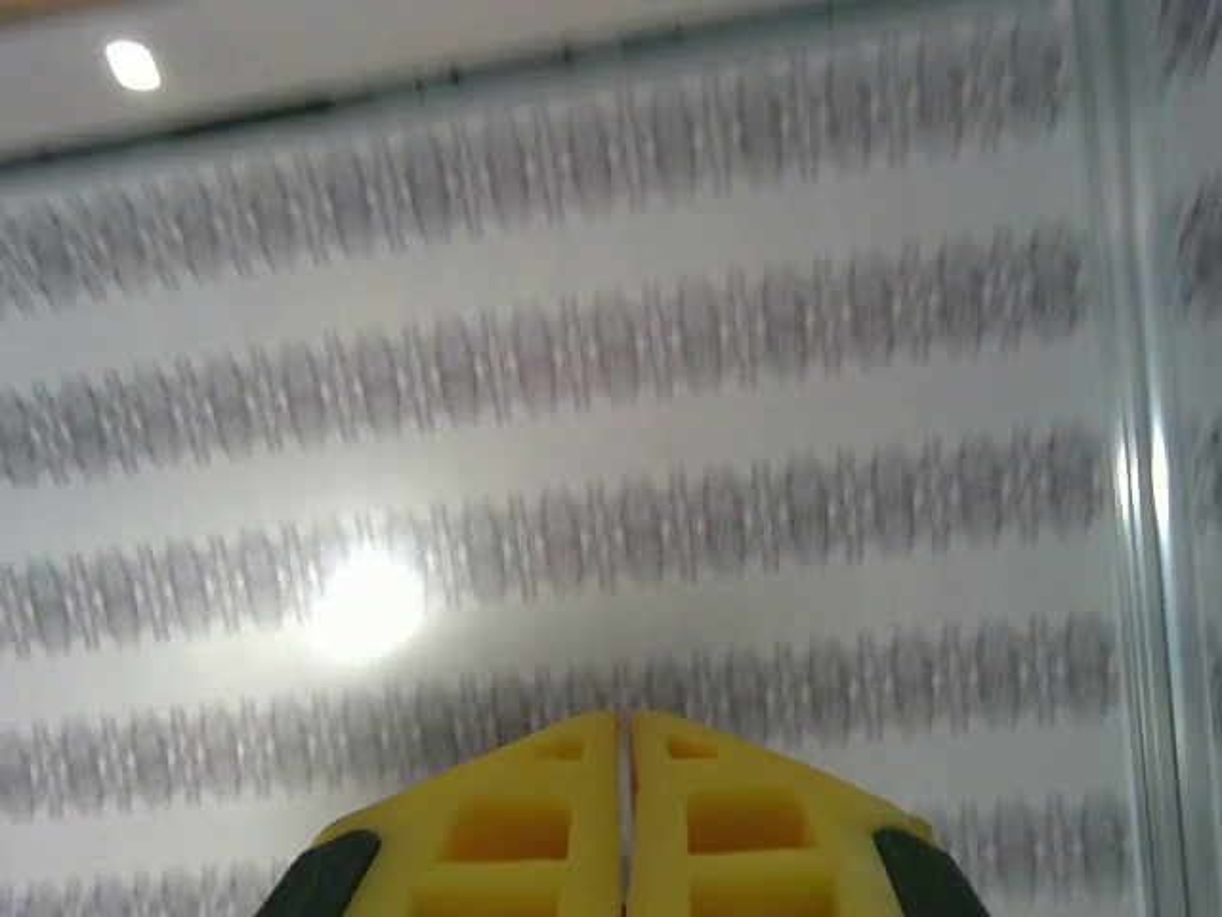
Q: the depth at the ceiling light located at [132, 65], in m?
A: About 2.312m
